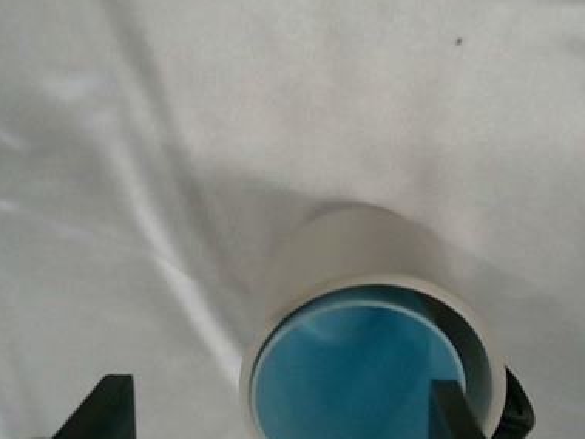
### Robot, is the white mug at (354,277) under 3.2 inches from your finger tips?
yes

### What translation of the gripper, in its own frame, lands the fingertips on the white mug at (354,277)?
right 0.9 inches, up 1.2 inches and forward 1.5 inches

